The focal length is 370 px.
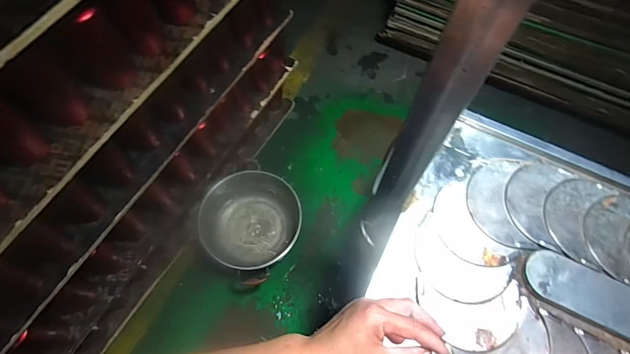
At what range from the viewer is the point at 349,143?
1.511 meters

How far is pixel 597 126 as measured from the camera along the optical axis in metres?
1.454

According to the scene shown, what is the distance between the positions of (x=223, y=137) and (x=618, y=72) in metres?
1.383

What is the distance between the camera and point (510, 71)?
1537mm

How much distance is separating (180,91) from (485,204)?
730 millimetres

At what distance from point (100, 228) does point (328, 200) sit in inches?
30.85

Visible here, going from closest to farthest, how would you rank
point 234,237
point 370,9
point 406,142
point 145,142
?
point 406,142, point 145,142, point 234,237, point 370,9

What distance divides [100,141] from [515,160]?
0.798 m

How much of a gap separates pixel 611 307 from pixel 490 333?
221mm

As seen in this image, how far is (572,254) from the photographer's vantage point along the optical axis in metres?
0.680

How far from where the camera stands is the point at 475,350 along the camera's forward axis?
2.013 ft

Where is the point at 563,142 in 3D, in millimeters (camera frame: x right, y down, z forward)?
(1006, -138, 1509)

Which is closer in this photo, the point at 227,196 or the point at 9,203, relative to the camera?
the point at 9,203

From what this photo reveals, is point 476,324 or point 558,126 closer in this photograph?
point 476,324

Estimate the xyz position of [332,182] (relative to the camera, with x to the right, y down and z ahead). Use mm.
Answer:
(70, 21, 1476)

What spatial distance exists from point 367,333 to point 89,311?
888mm

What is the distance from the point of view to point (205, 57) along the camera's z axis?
91.8 cm

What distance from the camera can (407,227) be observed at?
68.0 centimetres

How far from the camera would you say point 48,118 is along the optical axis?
65.7cm

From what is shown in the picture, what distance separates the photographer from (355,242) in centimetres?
135.7

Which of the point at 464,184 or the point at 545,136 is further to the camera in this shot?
the point at 545,136

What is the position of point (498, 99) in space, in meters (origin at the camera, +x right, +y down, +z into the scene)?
(0.812, -0.342, 1.654)

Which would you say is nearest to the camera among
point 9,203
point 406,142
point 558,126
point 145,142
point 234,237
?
point 406,142
